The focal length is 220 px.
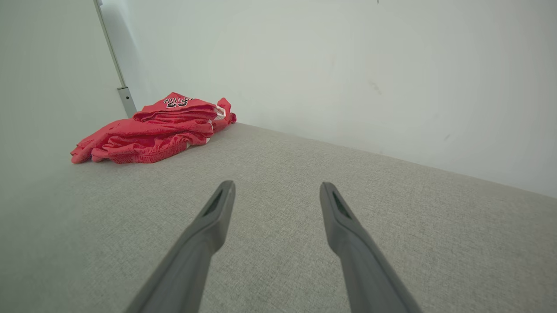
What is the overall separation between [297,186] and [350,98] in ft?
1.08

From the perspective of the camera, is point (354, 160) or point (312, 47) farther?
point (312, 47)

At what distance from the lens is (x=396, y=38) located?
0.41 metres

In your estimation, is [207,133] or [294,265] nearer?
[294,265]

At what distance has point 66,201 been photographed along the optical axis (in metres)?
0.27

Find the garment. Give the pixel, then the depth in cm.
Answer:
(152, 130), 34.0 cm

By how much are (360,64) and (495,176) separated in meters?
0.35

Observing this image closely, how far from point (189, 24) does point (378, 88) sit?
2.023ft

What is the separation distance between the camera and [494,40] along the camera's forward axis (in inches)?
13.01

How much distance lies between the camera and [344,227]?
0.08 meters

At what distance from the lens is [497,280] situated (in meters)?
0.16

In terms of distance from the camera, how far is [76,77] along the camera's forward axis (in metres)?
0.80

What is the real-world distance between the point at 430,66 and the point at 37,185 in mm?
693

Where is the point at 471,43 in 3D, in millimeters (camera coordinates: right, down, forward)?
(323, -189, 350)

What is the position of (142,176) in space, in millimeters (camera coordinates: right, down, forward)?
(-193, 28, 305)

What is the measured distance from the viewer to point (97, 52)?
2.754 feet

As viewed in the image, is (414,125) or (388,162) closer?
(388,162)

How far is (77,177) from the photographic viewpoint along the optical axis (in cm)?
32.7
